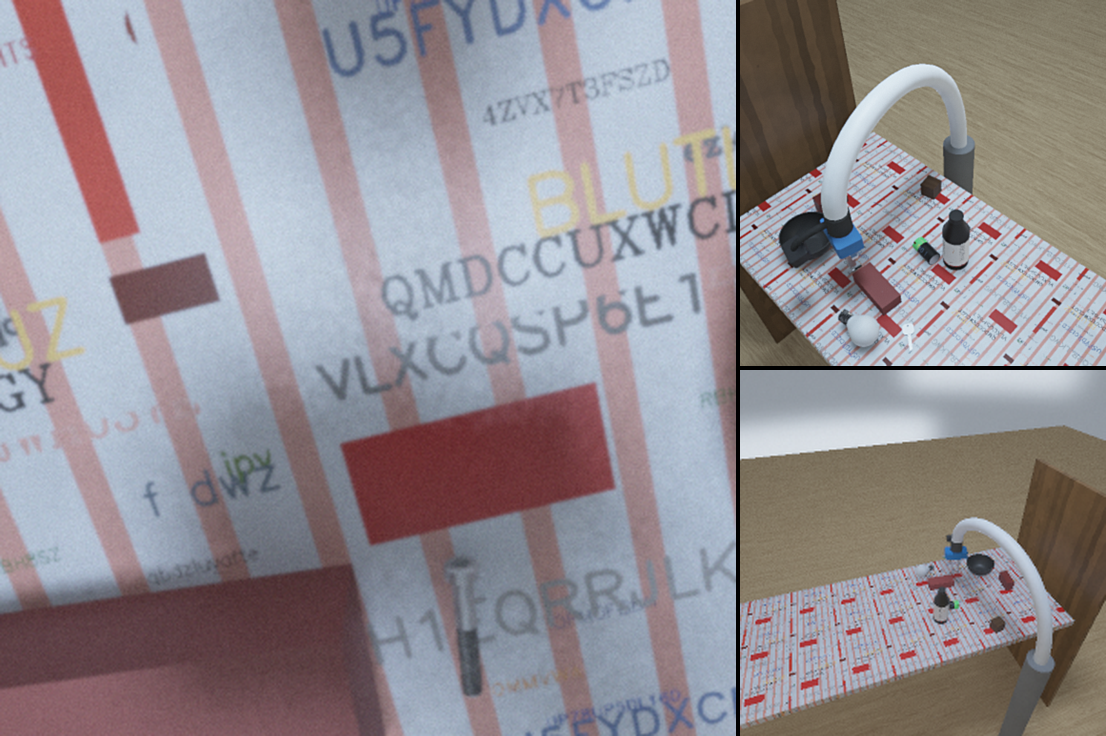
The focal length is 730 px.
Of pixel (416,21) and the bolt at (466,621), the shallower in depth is pixel (416,21).
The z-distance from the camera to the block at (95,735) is 0.143 m.
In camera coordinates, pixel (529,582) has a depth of 0.165 m.
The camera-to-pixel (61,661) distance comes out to 0.148 m.
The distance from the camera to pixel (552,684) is 0.171 m.
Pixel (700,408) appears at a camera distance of 0.153 m.
